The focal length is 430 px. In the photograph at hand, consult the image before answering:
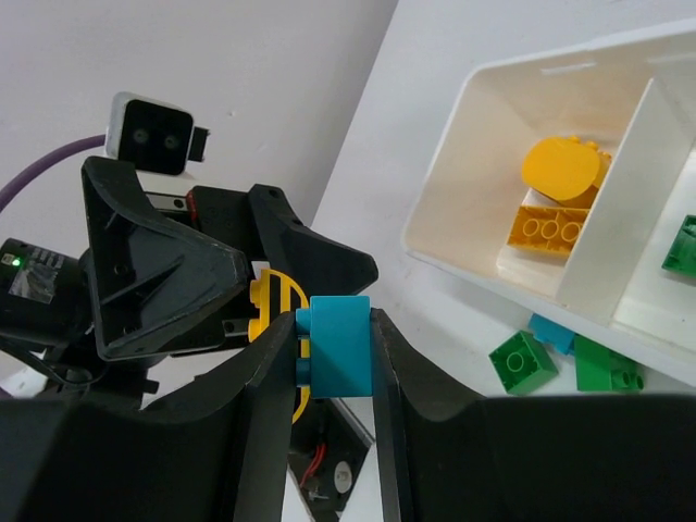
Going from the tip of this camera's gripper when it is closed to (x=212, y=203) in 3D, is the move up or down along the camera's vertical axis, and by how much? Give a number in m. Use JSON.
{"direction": "up", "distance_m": 0.056}

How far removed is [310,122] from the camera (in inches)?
28.19

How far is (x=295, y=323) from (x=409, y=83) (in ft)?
1.653

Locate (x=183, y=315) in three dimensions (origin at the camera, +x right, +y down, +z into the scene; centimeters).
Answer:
(-6.5, 2.0, 16.7)

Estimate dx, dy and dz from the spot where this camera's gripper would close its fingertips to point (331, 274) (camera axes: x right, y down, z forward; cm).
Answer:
(-0.4, -1.4, 6.8)

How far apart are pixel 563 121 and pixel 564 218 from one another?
7.2 cm

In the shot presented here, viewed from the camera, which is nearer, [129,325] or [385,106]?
[129,325]

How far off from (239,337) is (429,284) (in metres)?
0.222

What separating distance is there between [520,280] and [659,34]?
0.178m

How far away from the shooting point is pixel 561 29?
36.6 cm

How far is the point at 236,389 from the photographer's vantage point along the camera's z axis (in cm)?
8.1

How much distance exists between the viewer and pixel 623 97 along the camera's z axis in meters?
0.249

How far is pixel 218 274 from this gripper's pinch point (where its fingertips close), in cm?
4.6

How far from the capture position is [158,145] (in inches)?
10.34

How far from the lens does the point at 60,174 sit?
22.68 inches

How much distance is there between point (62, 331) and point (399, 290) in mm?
297

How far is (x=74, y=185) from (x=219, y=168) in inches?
7.84

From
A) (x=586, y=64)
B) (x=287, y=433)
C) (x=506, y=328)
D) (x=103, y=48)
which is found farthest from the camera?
(x=103, y=48)

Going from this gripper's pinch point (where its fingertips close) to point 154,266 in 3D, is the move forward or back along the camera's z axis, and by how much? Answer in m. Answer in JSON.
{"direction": "forward", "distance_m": 0.037}

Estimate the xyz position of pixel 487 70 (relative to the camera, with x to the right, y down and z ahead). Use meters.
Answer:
(0.094, -0.133, 0.293)

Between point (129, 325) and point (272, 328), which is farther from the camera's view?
point (129, 325)

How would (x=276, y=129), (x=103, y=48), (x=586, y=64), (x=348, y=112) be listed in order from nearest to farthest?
(x=586, y=64)
(x=103, y=48)
(x=276, y=129)
(x=348, y=112)

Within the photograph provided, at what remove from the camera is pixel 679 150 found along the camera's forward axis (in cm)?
24.3

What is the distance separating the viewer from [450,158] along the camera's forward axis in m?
0.314

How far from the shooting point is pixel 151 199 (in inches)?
9.50

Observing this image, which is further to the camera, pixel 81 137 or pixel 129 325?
pixel 81 137

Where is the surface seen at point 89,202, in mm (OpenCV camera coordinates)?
(-124, -29, 203)
